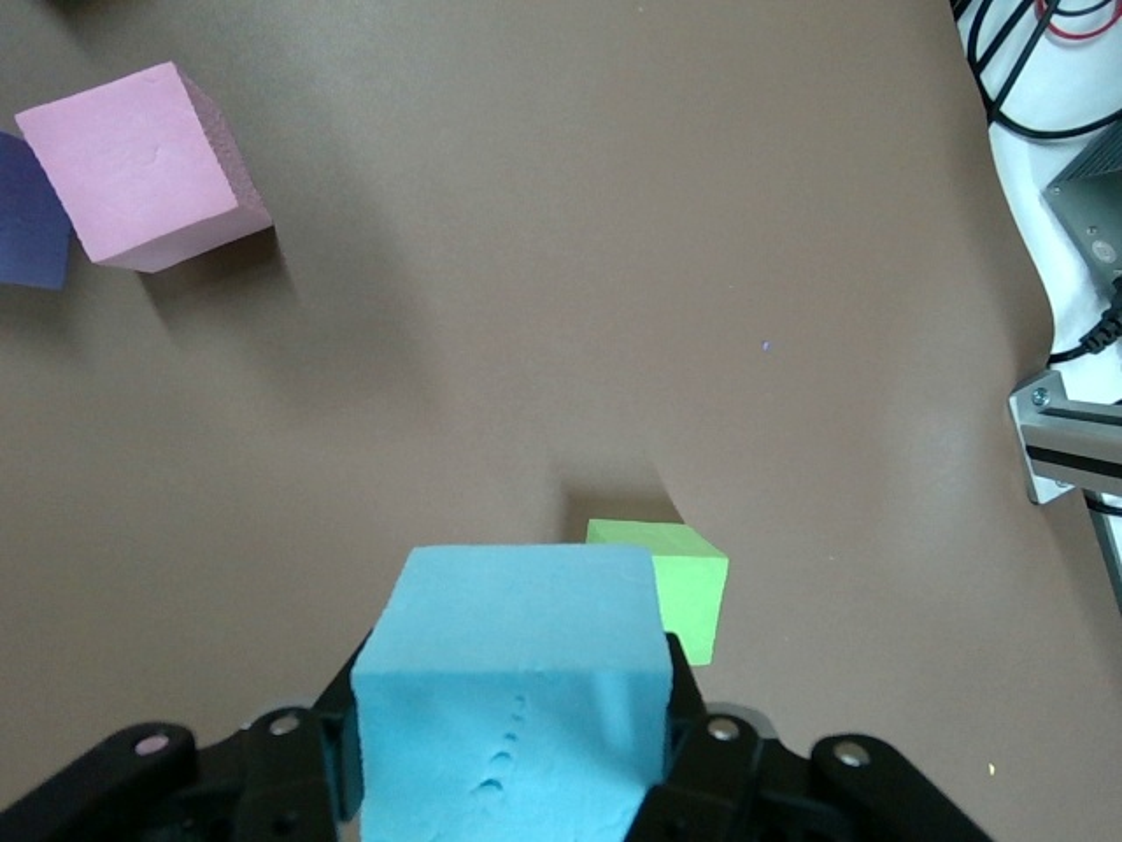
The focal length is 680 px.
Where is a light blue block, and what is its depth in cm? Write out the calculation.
Location: (512, 676)
Opposite edges: (356, 693), (668, 693)
Span in pixels = 668 - 356 = 312 px
Actual span ~ 5.6 cm
Depth = focal length * actual span / span in pixels = 680 * 5.6 / 312 = 12.2 cm
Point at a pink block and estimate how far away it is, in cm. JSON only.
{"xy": [142, 162], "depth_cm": 27.1}
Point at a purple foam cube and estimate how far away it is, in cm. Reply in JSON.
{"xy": [32, 218], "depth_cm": 29.0}
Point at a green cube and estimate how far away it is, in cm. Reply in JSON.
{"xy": [691, 569], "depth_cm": 34.2}
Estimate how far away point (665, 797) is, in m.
0.089
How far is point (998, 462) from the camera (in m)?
0.441
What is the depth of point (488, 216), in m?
0.356
